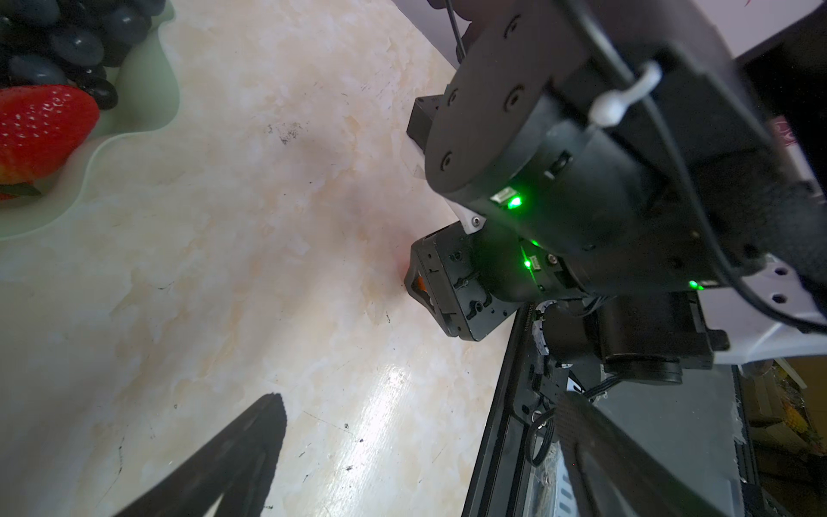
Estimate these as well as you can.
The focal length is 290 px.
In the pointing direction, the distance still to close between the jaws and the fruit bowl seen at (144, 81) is 5.0 inches.
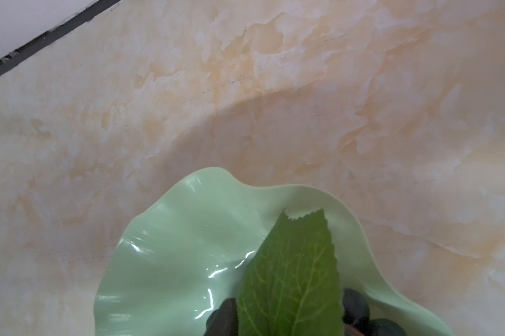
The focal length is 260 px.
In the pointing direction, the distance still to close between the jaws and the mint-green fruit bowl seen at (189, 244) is 3.5 inches.
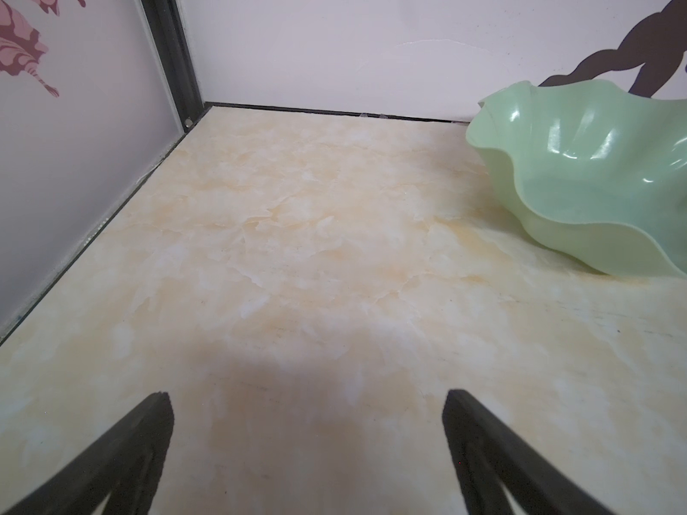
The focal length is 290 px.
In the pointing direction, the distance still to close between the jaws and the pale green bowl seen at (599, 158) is 9.1 inches.
